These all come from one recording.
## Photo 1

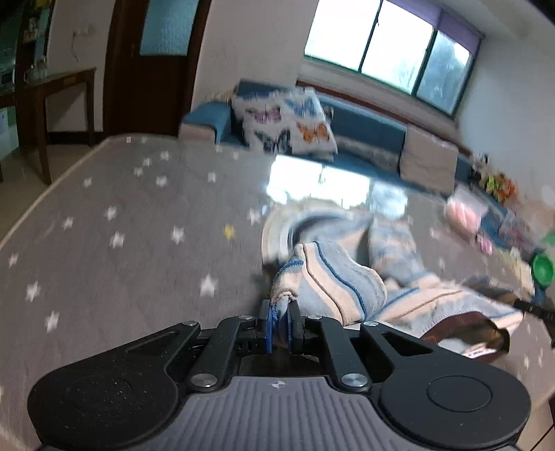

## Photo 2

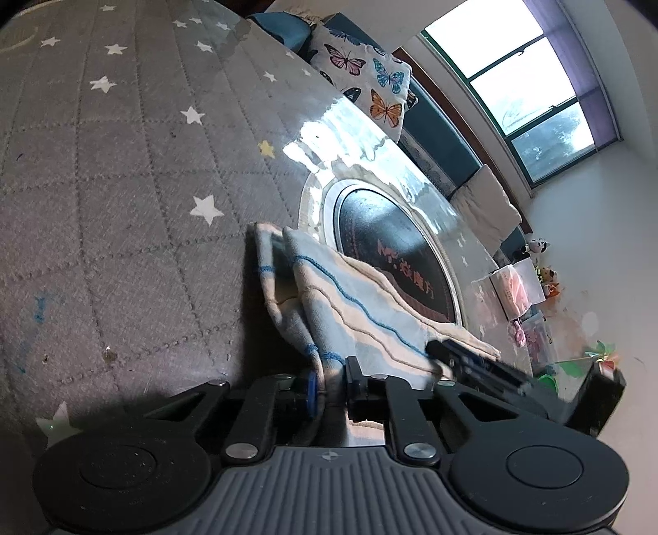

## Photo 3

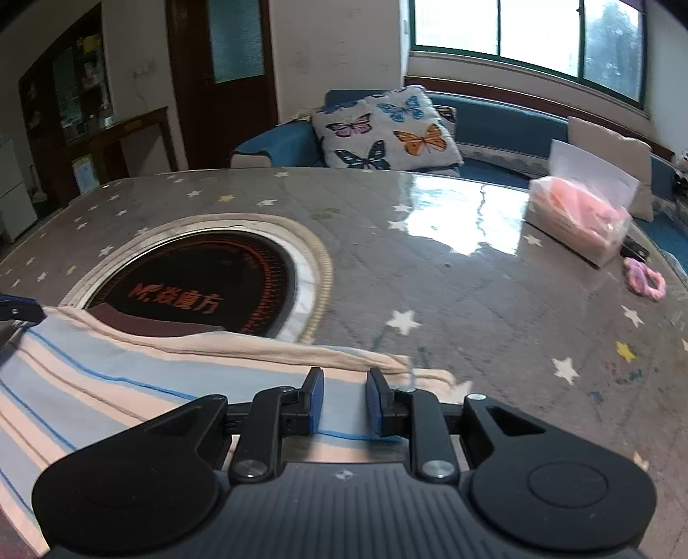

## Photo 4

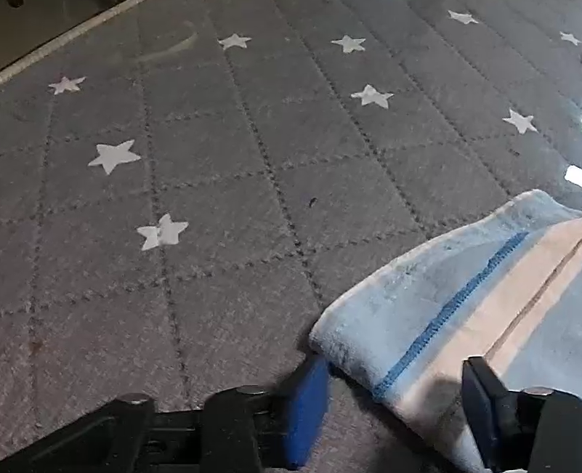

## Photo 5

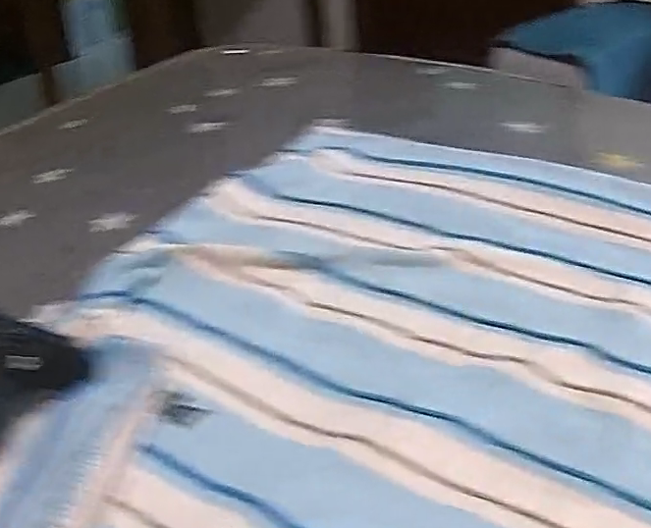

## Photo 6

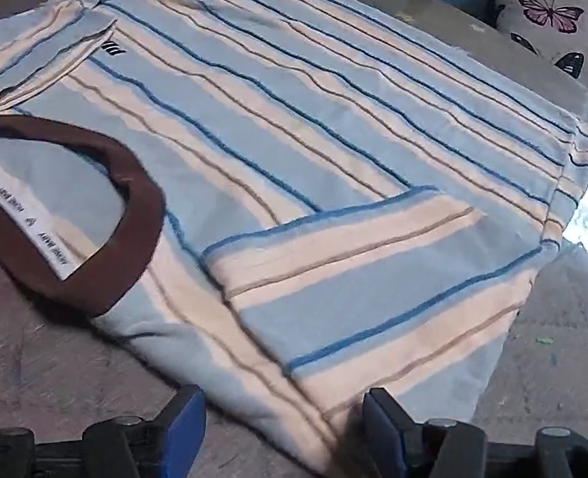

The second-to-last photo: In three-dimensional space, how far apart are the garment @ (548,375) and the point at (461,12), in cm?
238.3

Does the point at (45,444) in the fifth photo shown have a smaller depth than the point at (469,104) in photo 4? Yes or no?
Yes

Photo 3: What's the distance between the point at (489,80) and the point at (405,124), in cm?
115.5

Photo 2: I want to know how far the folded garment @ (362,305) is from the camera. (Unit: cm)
21.5

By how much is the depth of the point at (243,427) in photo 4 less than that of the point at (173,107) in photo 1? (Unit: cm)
185.7

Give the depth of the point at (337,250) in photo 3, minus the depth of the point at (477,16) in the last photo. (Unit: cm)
-117.7

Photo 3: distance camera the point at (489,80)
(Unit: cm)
171.8

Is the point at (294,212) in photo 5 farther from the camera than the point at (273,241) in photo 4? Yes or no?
Yes

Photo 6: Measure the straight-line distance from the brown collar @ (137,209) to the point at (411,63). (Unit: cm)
29.6

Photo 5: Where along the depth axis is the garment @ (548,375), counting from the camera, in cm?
27.2

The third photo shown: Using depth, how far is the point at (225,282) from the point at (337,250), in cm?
10.9

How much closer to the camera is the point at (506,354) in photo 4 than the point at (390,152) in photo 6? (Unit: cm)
12.7

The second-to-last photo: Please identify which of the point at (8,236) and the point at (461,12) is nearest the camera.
point at (8,236)

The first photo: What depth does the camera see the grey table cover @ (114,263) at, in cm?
27.9

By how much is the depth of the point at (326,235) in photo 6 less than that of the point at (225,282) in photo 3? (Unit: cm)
5.1

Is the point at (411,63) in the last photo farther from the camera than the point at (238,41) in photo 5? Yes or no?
No

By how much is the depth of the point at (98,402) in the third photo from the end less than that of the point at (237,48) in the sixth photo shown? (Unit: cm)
19.6

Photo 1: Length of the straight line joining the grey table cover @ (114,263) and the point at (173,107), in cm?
221.4

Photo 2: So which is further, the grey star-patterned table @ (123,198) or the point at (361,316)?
point at (361,316)

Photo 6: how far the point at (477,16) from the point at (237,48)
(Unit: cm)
140.3

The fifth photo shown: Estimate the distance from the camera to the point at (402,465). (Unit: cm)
23.8

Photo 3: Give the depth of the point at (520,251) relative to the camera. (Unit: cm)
29.7

